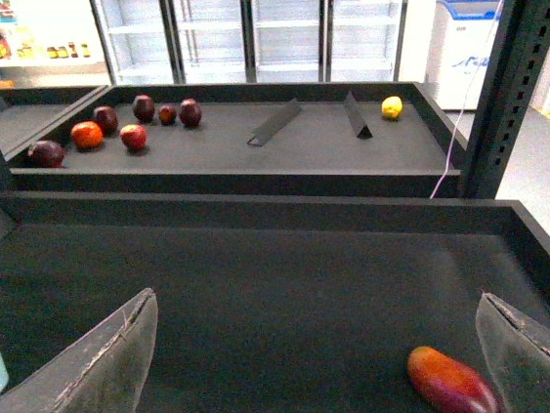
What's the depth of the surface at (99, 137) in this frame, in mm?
Somewhere near 1237 mm.
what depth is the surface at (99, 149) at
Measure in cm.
Roughly 120.2 cm from the viewpoint.
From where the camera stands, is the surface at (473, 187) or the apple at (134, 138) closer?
The closer one is the surface at (473, 187).
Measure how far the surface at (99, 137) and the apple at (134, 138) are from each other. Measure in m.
I'd say 0.149 m.
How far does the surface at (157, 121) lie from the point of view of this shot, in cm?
It's 138.1 cm away.
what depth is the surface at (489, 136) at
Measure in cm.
The surface at (489, 136) sits about 70.7 cm away.
